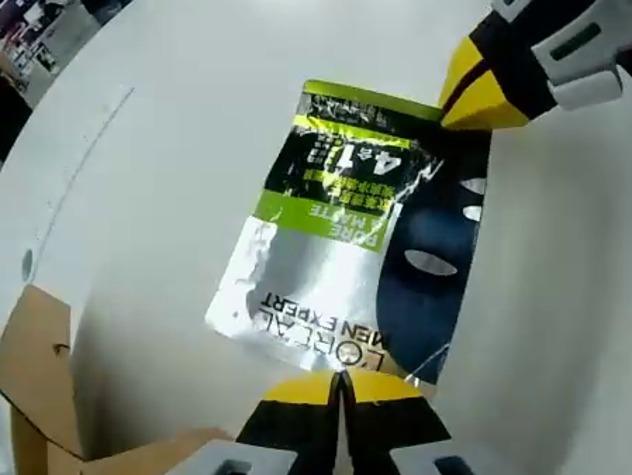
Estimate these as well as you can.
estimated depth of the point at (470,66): 11 cm.
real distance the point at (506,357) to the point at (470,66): 14 cm.
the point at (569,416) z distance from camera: 9 cm.
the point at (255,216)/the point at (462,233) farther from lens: The point at (255,216).
